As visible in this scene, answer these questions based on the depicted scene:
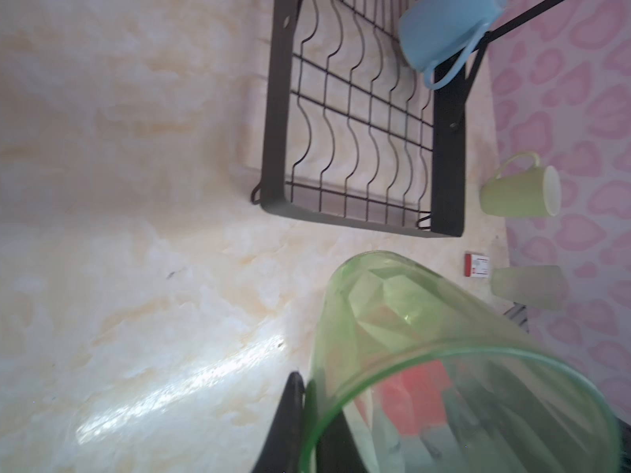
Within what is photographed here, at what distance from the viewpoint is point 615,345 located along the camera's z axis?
545 mm

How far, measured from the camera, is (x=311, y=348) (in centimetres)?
30.4

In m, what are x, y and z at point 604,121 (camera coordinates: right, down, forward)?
(0.543, -0.203, 0.512)

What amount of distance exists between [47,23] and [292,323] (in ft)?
1.010

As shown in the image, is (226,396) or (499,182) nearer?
(226,396)

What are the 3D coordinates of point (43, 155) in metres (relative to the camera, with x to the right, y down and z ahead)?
(-0.195, -0.054, 0.183)

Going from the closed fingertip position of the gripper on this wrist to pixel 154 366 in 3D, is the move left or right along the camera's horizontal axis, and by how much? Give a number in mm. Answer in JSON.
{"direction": "left", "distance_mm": 132}

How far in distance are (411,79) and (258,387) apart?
17.01 inches

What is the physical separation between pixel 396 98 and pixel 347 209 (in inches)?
6.94

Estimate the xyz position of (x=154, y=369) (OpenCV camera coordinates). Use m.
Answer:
(-0.135, 0.104, 0.218)

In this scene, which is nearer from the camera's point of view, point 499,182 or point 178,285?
point 178,285

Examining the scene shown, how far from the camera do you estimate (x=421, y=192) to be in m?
0.401

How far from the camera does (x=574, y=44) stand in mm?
528

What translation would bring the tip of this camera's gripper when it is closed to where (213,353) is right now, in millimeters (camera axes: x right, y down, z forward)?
(-93, 52, 149)

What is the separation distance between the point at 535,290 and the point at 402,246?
0.960 feet

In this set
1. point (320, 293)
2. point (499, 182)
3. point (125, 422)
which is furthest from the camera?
point (499, 182)

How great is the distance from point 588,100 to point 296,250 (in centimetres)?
64.7

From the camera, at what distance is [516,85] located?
1.993ft

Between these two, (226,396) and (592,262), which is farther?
(592,262)

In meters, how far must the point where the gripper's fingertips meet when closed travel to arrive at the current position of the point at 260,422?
0.221

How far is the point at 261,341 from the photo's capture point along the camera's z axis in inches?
10.69

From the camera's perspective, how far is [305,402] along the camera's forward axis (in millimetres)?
77

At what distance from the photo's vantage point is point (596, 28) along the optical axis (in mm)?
503

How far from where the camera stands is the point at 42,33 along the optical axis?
0.185 meters

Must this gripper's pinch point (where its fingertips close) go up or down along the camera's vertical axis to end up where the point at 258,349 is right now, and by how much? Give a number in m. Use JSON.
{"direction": "down", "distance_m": 0.057}

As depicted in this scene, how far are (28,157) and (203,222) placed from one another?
123mm

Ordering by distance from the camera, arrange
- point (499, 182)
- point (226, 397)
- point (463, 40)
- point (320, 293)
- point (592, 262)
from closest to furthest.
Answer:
point (226, 397)
point (320, 293)
point (463, 40)
point (499, 182)
point (592, 262)
